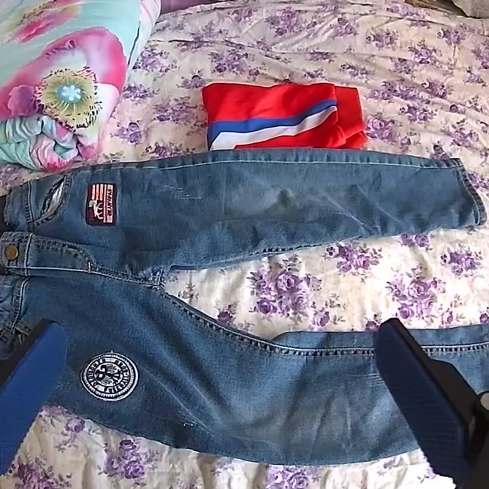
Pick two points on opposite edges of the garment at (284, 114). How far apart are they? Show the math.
True size ≈ 21.0 cm
Endpoints: (206, 115), (362, 114)
Size in pixels = sqrt((362 - 206)^2 + (115 - 114)^2) = 156 px
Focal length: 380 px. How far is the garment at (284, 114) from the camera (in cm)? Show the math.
Depth = focal length * true size / size in pixels = 380 * 21.0 / 156 = 51.2 cm
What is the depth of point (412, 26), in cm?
56.5
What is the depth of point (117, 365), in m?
0.321
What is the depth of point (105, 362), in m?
0.322
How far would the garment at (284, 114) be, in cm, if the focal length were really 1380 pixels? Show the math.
Depth = focal length * true size / size in pixels = 1380 * 21.0 / 156 = 185.8 cm
